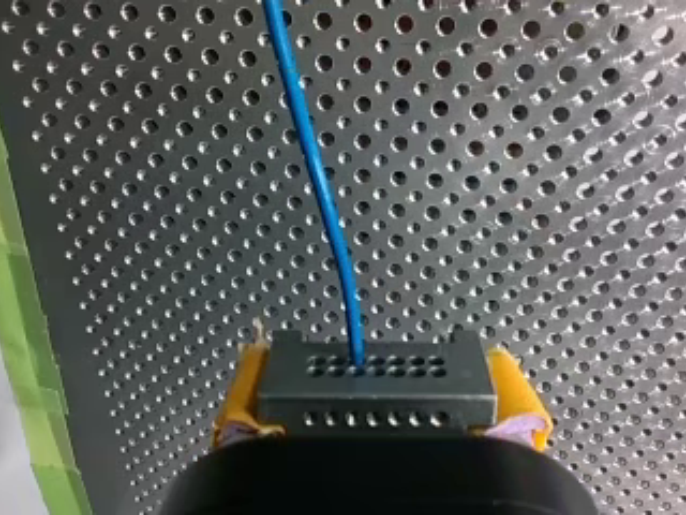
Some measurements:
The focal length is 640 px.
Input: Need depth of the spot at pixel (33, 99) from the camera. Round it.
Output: approx. 0.37 metres
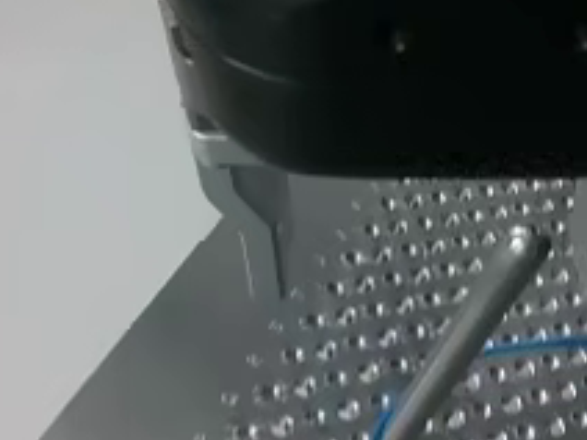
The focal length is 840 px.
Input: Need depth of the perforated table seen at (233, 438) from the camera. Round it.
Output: approx. 0.32 metres
